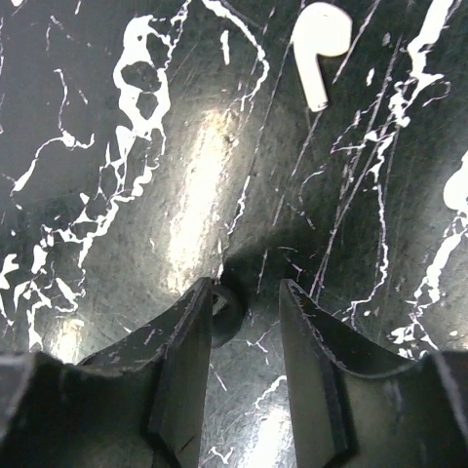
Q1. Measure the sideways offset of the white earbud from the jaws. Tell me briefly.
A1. The left/right gap between the gripper fingers and the white earbud measures 2.5 centimetres right.

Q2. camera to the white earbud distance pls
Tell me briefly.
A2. In camera coordinates, the white earbud has a depth of 11.8 centimetres.

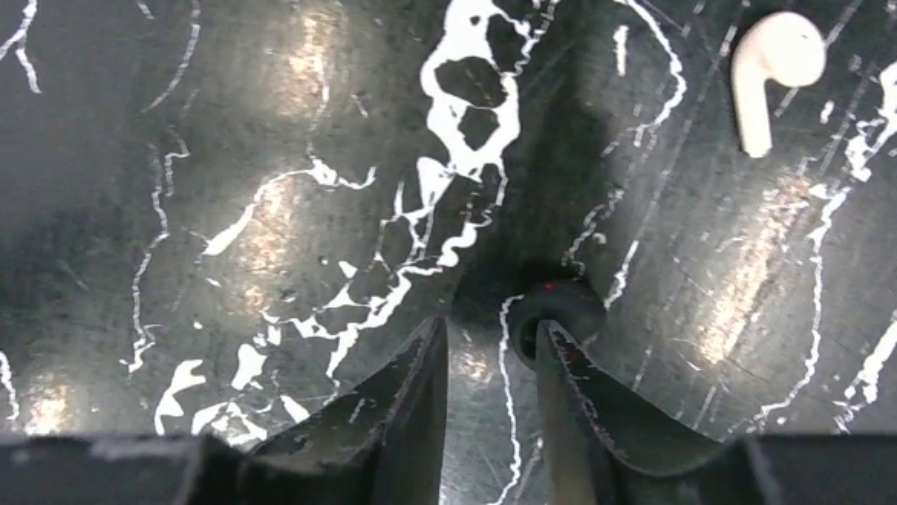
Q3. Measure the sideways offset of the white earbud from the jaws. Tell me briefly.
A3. The left/right gap between the gripper fingers and the white earbud measures 6.4 centimetres right.

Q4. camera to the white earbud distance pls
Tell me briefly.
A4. In camera coordinates, the white earbud has a depth of 12.8 centimetres.

